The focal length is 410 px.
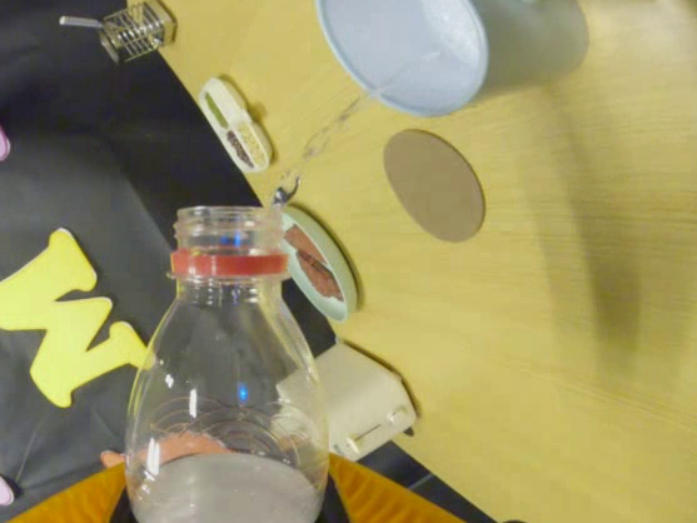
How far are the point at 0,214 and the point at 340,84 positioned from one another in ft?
2.51

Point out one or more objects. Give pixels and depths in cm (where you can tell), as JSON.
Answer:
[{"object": "cup", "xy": [409, 31]}, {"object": "round coaster", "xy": [436, 185], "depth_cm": 31.9}, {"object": "uncapped bottle", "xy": [227, 394], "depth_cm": 8.9}]

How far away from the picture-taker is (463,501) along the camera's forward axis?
824mm

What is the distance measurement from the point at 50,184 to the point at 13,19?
551mm

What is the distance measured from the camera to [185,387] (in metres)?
0.09

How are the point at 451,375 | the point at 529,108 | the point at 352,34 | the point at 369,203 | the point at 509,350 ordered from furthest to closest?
the point at 451,375
the point at 369,203
the point at 509,350
the point at 529,108
the point at 352,34

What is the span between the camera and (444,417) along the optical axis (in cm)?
59.0

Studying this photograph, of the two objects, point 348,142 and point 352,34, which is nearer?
point 352,34

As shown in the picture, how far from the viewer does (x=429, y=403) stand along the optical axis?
0.61 m

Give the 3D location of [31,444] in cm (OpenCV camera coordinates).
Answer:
(-72.3, 50.6, 66.4)

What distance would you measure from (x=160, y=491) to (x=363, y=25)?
19.5cm

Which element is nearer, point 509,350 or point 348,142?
point 509,350

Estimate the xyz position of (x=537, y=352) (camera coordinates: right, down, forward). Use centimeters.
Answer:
(16.6, 8.0, 31.6)

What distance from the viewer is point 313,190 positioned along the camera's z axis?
0.53 metres

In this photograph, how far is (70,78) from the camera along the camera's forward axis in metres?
0.65

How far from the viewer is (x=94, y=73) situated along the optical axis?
2.197 ft

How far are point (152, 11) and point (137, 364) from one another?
30.04 inches

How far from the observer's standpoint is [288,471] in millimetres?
91
